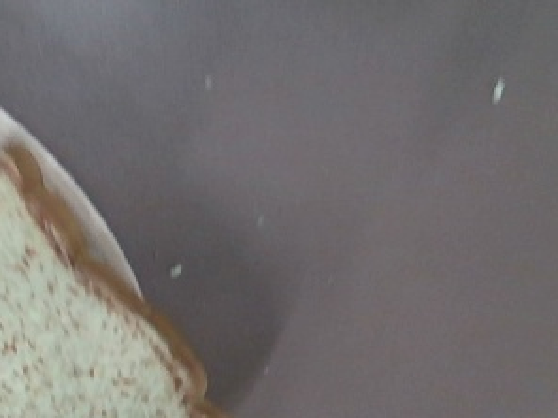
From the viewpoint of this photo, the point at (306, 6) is 281 millimetres away.
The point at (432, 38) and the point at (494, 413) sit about 155 millimetres from each other.
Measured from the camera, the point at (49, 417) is 225 millimetres away.
